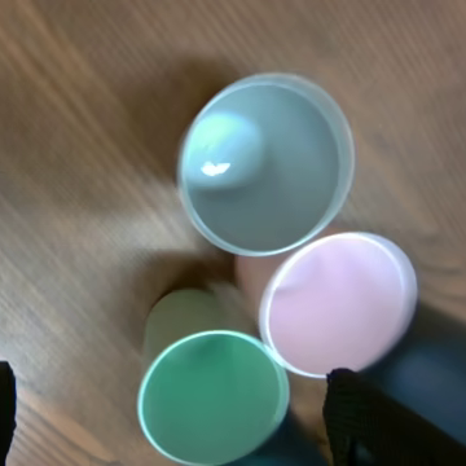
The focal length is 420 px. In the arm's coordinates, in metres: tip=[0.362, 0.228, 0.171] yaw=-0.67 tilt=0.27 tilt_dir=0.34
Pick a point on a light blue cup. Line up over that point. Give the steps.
Light blue cup: at (266, 162)
Going straight down, the gripper lands at: (132, 223)
Offset right in the picture ≈ 0.081 m
Offset up in the picture ≈ 0.040 m
Picture right, in the arm's axes = (cos(yaw), sin(yaw)) = (cos(-0.67), sin(-0.67)) = (0.784, -0.621)
Picture up, in the arm's axes = (-sin(yaw), cos(yaw)) = (0.621, 0.784)
Move = offset right × picture right + offset up × picture up = 0.081 × (0.784, -0.621) + 0.040 × (0.621, 0.784) = (0.088, -0.019) m
Goal = tip + move = (0.362, 0.228) + (0.088, -0.019) = (0.450, 0.209) m
Distance to move = √(0.088² + (-0.019)²) = 0.090 m
Lined up already (within 0.02 m)? 0.090 ≥ 0.02, so no
